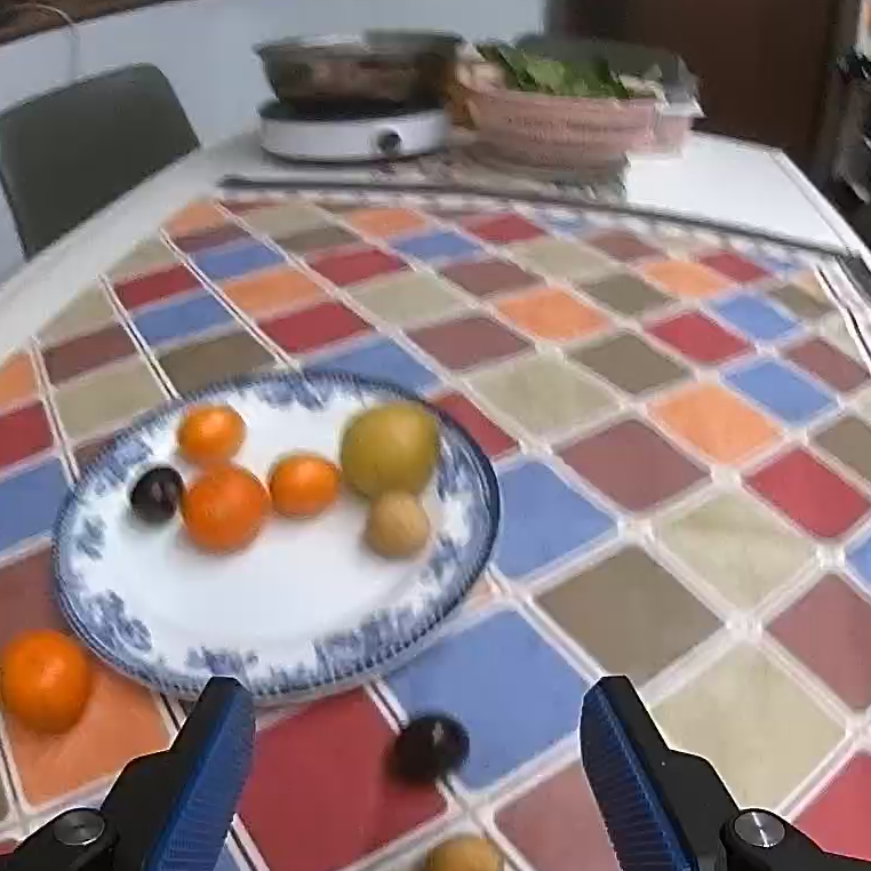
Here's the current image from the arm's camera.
### Keeping the dark plum where it is, which way must the blue-and-white plate at (x=294, y=618) be moved to reach it, right or left?
right

### Measured from the camera's view, what's the offset of the dark plum at (x=431, y=746) from the steel pot at (x=360, y=69) in left/right, up/down and forward/back?
6.8 cm right; 56.2 cm down; 44.1 cm back

### Ignoring horizontal offset, is the steel pot at (x=360, y=69) down or up from the blue-and-white plate at (x=294, y=618) in the frame?
up

### Is the dark plum wider than a width of 1 cm?
yes

### Answer farther or closer: relative to the camera, which way must the steel pot at (x=360, y=69) move to reach the blue-and-white plate at (x=294, y=618)?
closer

